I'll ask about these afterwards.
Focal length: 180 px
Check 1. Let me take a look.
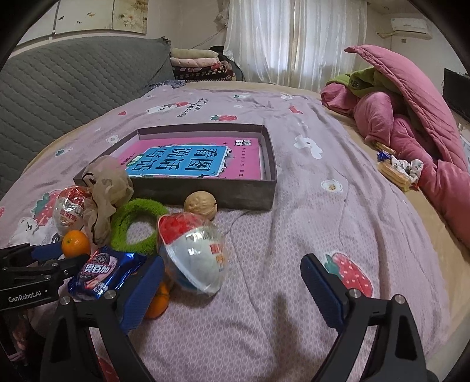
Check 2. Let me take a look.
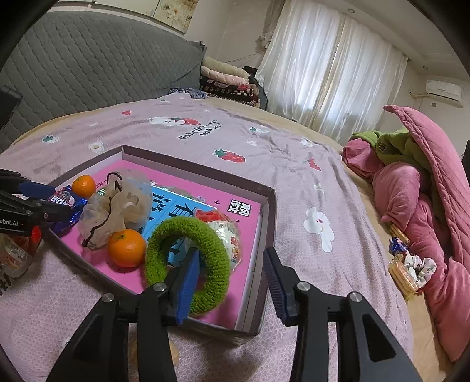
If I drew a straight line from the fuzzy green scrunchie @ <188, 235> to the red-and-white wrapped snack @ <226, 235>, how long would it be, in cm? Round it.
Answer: 3
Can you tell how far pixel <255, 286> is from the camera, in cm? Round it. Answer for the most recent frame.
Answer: 15
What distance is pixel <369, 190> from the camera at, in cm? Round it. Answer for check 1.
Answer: 23
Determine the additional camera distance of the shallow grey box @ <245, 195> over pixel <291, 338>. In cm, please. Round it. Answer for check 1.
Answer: 9
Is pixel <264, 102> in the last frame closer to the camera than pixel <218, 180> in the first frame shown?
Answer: Nope
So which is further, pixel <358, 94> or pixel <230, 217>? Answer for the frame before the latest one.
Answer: pixel <358, 94>
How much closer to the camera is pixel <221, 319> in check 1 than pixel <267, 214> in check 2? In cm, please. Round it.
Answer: 14
